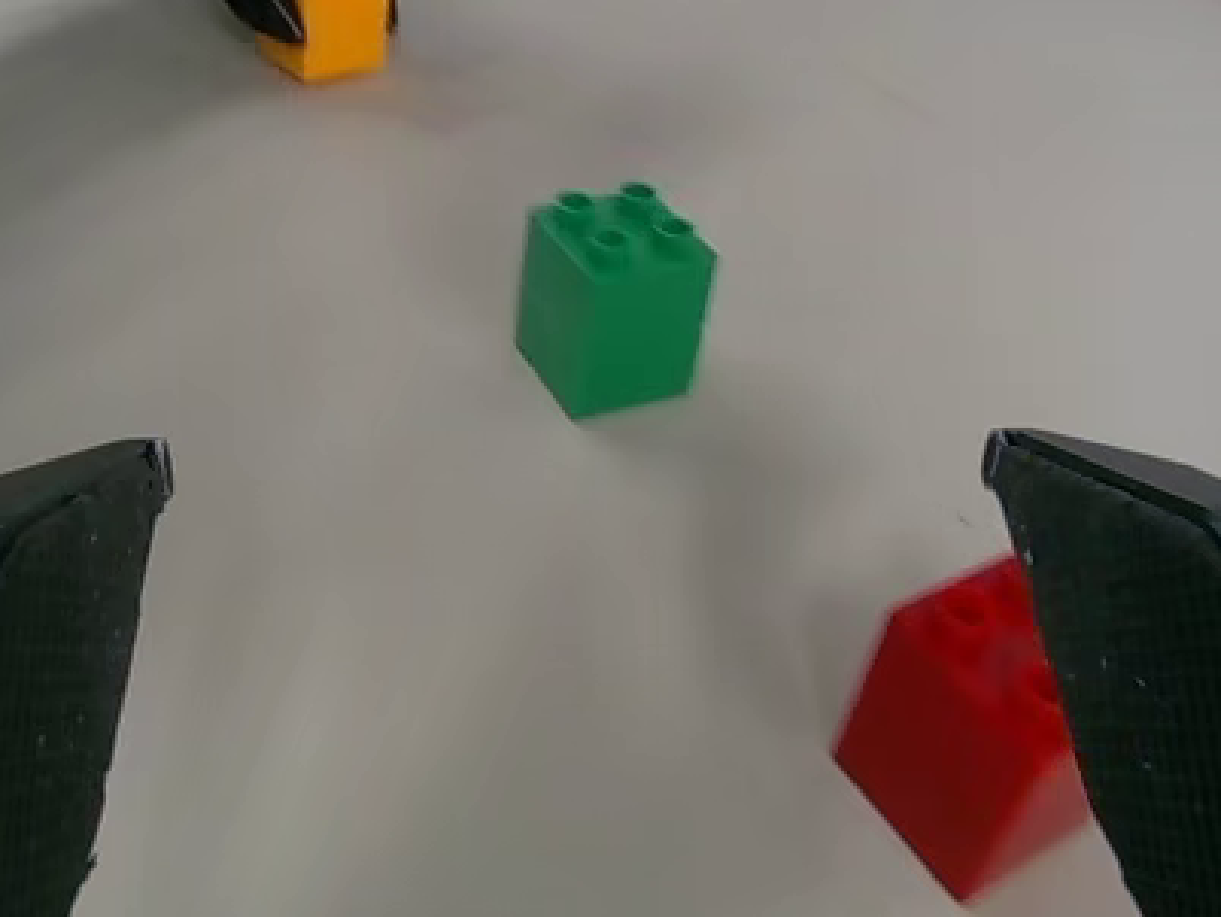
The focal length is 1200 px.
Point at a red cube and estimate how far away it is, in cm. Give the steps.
Location: (955, 739)
Edge pixels: (899, 607), (1026, 860)
Size in pixels = √((1026 - 899)² + (860 - 607)²) = 283 px
Real size ≈ 4.2 cm
Depth = focal length · real size / size in pixels = 1200 · 4.2 / 283 = 17.8 cm
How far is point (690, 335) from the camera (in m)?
0.26
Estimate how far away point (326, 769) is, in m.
0.19
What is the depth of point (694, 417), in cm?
26.5
